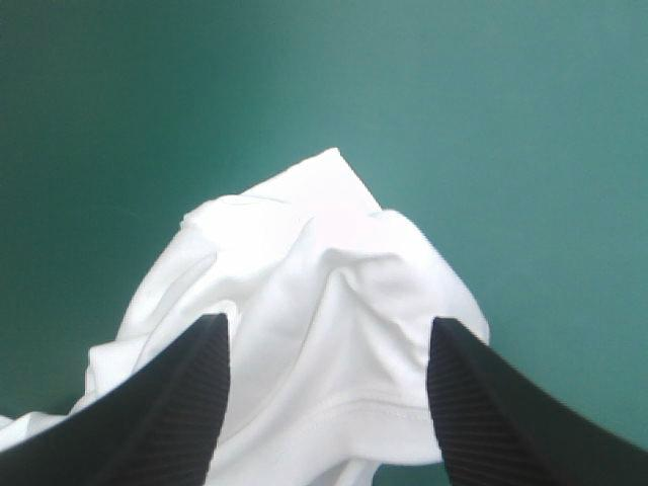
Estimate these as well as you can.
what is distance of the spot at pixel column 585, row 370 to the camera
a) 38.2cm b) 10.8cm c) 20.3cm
c)
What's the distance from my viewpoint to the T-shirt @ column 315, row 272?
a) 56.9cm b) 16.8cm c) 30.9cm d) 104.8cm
b)
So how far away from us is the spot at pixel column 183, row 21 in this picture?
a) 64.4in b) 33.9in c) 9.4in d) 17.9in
c)
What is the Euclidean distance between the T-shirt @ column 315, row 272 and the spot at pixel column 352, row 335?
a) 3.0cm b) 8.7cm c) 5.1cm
a)
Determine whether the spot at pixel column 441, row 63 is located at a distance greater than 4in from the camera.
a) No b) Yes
b)
